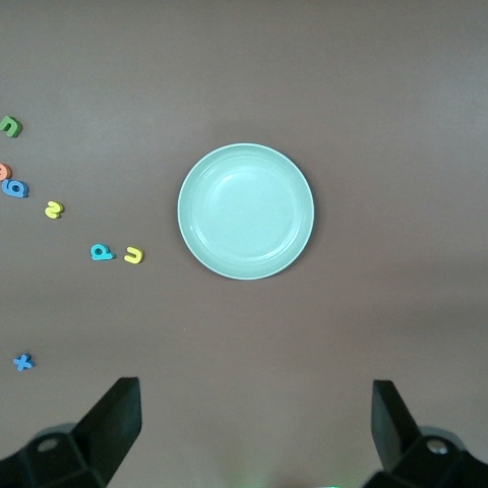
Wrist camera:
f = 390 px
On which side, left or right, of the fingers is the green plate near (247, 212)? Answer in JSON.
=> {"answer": "left"}
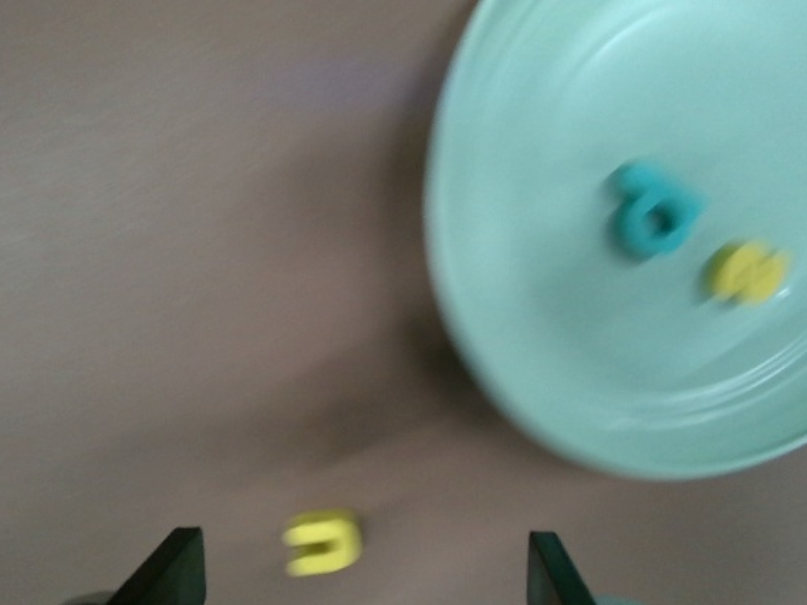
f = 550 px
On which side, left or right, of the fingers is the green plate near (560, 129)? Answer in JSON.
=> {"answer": "right"}
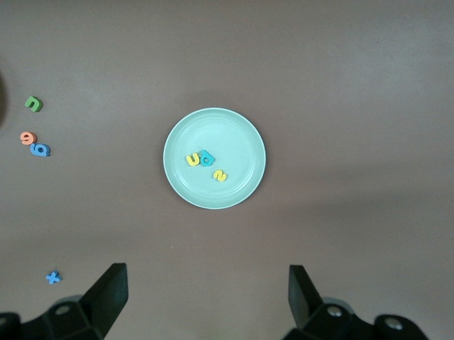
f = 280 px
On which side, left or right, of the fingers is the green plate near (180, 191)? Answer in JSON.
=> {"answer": "left"}
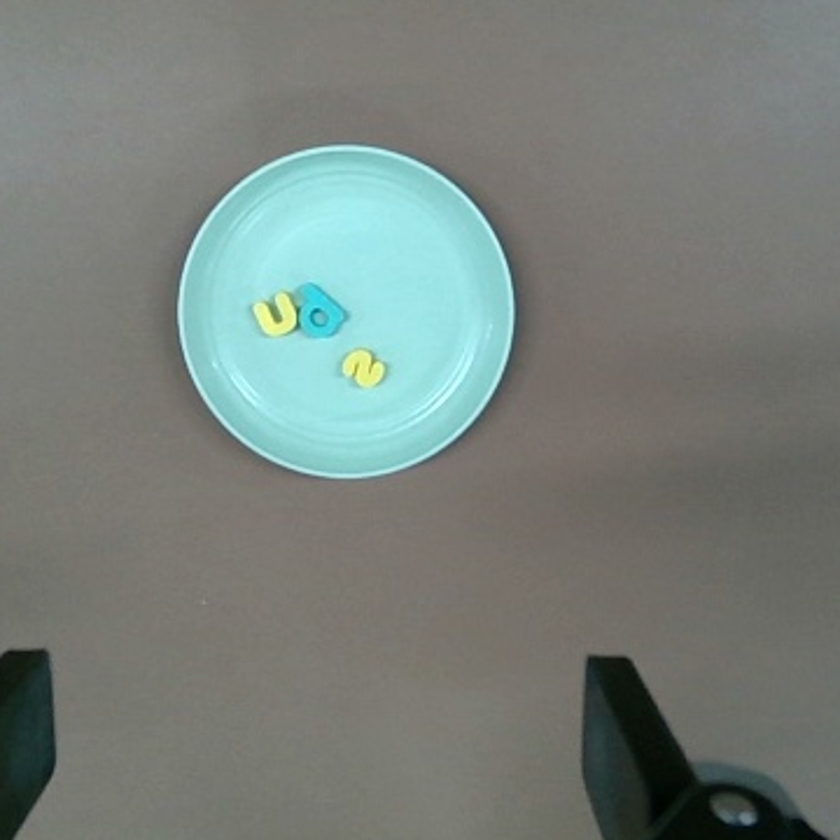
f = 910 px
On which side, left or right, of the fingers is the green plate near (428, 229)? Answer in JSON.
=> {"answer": "right"}
